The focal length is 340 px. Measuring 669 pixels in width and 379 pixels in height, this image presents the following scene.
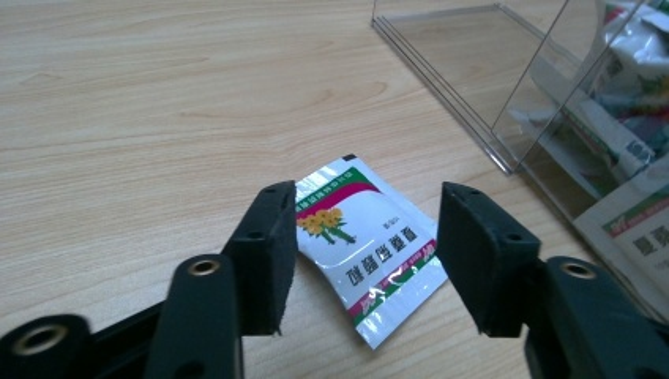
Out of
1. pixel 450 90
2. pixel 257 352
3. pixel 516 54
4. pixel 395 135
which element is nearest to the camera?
pixel 257 352

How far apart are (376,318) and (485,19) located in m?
0.31

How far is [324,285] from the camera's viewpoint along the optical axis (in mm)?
152

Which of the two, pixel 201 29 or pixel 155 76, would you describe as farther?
pixel 201 29

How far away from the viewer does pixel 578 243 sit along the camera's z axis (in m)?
0.18

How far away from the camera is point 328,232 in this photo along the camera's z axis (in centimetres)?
15.6

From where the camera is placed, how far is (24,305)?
135 mm

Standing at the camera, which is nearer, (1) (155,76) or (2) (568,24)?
(2) (568,24)

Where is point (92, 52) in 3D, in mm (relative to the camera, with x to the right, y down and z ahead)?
(-170, -96, 238)

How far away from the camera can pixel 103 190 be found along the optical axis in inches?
6.73

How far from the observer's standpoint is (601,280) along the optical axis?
0.204 ft

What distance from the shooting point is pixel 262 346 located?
135mm

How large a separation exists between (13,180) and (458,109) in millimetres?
258

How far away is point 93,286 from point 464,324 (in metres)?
0.16

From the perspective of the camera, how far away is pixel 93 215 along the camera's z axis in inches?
6.38

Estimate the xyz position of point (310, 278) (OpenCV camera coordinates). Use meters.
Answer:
(-0.011, 0.040, 0.154)

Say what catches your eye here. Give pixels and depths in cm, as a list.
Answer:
- single sachet [366,243]: 15.4 cm

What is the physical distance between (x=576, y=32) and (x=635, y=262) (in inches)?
4.21
